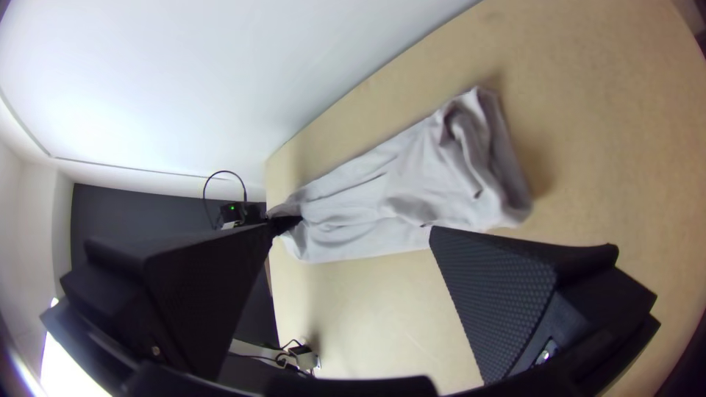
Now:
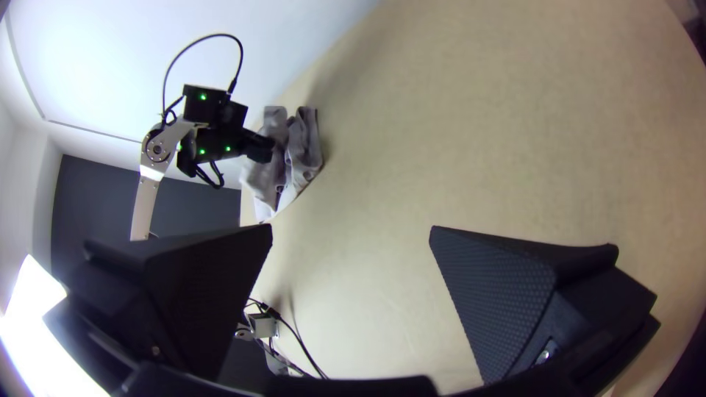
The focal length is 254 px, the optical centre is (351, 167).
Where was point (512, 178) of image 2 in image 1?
hidden
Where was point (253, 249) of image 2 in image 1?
on the gripper
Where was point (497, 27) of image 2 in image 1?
[560, 109]
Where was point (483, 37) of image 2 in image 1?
[544, 119]
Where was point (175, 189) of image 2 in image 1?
[192, 208]
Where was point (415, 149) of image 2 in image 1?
hidden
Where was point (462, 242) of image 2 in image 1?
on the gripper
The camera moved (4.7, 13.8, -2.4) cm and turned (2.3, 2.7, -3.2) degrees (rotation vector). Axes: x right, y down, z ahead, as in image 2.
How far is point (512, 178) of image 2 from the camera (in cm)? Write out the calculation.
In image 1: hidden, so can't triangulate
Depth ~ 22.7 cm
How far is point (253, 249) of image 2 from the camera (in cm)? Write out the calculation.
In image 1: it moves with the camera, so can't triangulate
Depth ~ 8.6 cm
